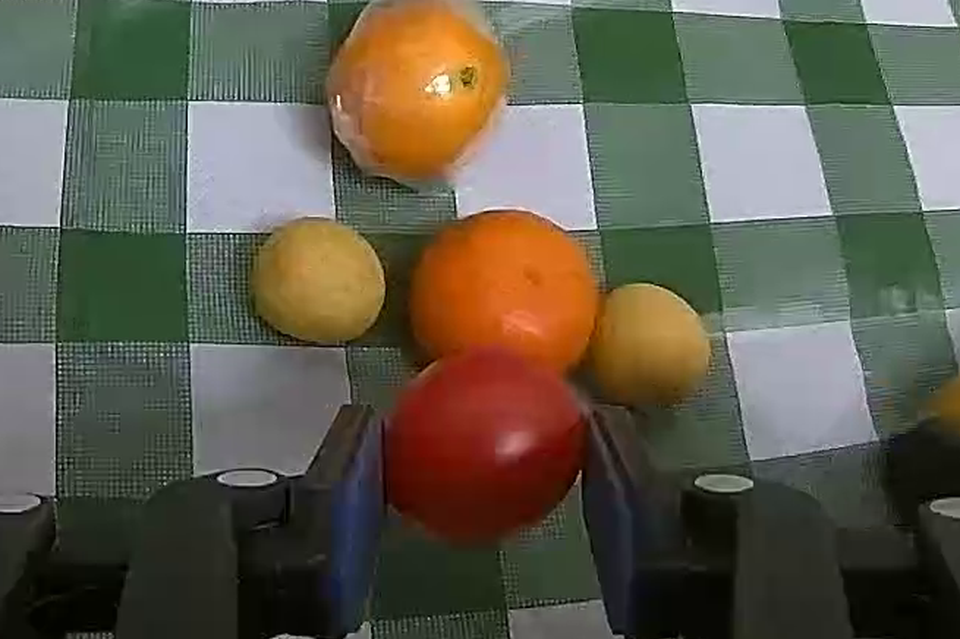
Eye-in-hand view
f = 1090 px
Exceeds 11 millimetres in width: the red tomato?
Yes.
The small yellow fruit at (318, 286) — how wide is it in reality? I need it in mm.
27 millimetres.
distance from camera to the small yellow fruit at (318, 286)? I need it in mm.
214 millimetres.
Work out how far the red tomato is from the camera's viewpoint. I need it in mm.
141 millimetres.
